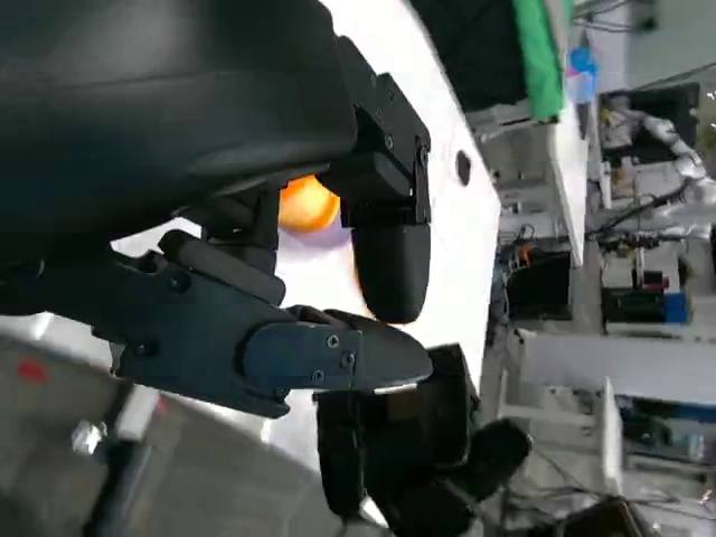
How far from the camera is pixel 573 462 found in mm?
2239

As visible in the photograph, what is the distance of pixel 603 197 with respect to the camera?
2526 mm

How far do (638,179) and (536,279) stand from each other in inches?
86.60

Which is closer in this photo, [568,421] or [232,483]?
[232,483]

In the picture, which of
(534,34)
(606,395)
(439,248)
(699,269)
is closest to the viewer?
(439,248)

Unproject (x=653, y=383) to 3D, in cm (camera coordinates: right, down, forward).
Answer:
(146.0, 57.1, 219.6)

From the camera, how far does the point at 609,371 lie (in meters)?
2.31

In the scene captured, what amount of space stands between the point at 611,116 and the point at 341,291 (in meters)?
2.42

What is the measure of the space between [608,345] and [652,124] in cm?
115.1

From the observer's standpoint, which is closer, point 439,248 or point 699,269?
point 439,248

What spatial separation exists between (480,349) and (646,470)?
324.3 centimetres

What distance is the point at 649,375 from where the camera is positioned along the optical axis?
221.2cm

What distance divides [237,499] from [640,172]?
4.06 m

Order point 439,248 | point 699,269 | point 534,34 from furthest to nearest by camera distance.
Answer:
point 699,269
point 534,34
point 439,248

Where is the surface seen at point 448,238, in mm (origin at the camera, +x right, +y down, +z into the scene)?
(122, -46, 642)

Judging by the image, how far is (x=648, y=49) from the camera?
3.751ft

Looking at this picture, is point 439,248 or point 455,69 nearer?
point 439,248

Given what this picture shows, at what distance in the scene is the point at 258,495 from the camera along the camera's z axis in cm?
100.7

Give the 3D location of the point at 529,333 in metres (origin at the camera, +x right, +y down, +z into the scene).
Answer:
(0.963, 0.372, 2.560)

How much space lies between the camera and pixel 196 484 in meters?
0.87

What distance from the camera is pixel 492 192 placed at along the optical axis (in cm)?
83.9

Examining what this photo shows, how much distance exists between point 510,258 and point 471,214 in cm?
168.6

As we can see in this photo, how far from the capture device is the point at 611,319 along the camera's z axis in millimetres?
3992
